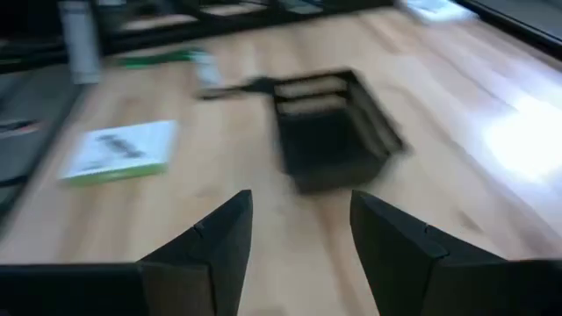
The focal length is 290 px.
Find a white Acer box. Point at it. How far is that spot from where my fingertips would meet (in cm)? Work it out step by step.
Where the fingertips would meet: pixel (307, 203), depth ≈ 10.9 cm
White Acer box: pixel (119, 153), depth ≈ 33.7 cm
Ahead = object depth - fingertip depth = 33.7 - 10.9 = 22.8 cm
Right of the fingertips ≈ -20.0 cm
Down from the fingertips ≈ -2.1 cm
Total distance = √(ahead² + right² + down²) = √(22.8² + (-20.0)² + (-2.1)²) = 30.4 cm
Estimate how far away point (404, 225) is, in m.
0.07
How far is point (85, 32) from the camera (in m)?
0.52
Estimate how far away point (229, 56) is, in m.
0.53
